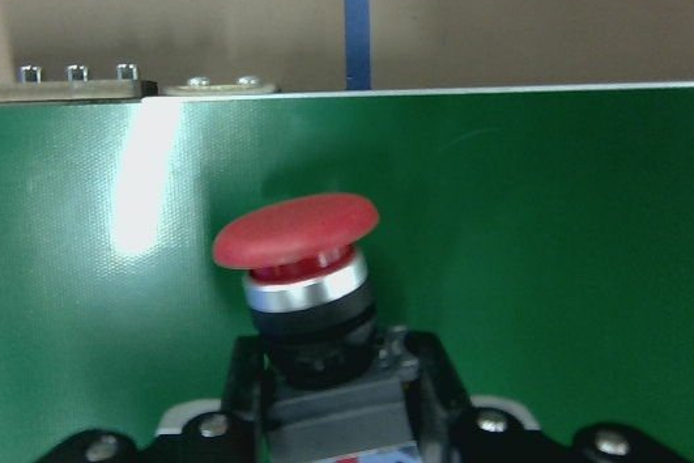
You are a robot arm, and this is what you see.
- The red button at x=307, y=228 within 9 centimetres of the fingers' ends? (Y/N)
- Y
